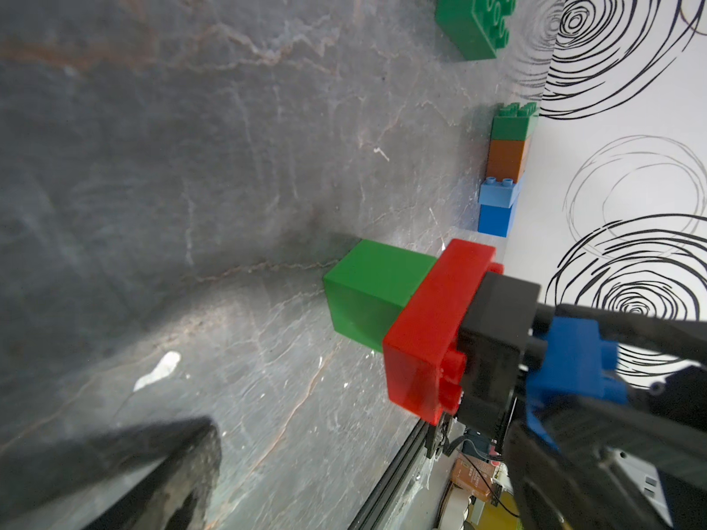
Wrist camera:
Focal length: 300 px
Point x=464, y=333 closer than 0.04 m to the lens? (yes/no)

No

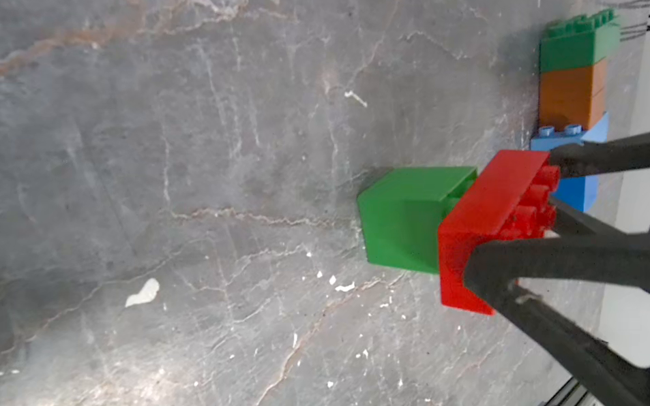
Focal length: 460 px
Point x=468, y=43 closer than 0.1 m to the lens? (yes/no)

No

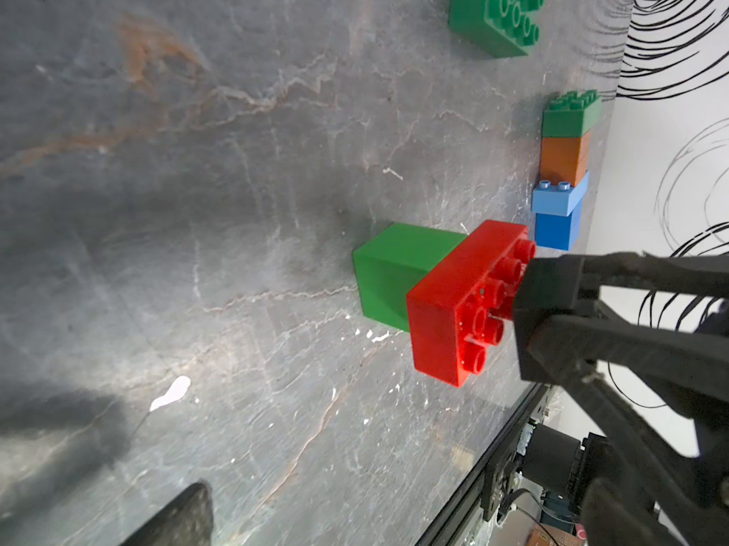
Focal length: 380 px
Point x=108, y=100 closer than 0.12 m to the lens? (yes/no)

Yes

